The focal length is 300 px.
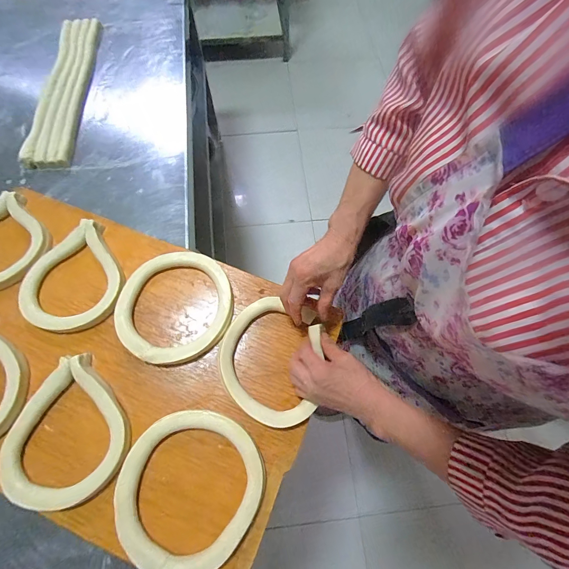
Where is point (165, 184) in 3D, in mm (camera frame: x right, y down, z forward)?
(-230, -193, 582)

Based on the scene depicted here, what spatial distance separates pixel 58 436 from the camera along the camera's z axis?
0.408 meters

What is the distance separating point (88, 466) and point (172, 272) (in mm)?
289

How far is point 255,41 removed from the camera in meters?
1.990

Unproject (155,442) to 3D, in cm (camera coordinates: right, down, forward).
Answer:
(-17.2, 21.0, 40.2)

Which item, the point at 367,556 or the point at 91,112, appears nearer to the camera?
the point at 91,112

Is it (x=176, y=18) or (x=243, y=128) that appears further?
(x=243, y=128)

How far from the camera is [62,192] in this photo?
0.560m

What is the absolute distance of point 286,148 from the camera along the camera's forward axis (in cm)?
174.3

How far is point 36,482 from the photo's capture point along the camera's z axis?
383 millimetres

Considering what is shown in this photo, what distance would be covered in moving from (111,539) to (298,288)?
0.388 meters

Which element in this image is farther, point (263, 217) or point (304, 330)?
point (263, 217)

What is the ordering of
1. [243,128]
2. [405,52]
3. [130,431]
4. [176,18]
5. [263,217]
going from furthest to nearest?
[243,128], [263,217], [176,18], [130,431], [405,52]

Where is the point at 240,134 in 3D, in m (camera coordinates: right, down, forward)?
(-0.251, -0.863, 1.738)

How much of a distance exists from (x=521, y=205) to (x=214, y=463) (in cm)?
42.9

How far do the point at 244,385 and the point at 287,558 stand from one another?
0.959 m

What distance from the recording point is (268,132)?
176.2 centimetres

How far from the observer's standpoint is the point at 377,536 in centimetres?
106.9

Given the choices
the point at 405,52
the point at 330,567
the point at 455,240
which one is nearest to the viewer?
the point at 455,240

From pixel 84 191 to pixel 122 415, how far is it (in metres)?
0.412

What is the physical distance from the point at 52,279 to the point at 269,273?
110.4cm

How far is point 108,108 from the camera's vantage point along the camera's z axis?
2.373 ft

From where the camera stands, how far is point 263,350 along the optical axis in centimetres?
46.3
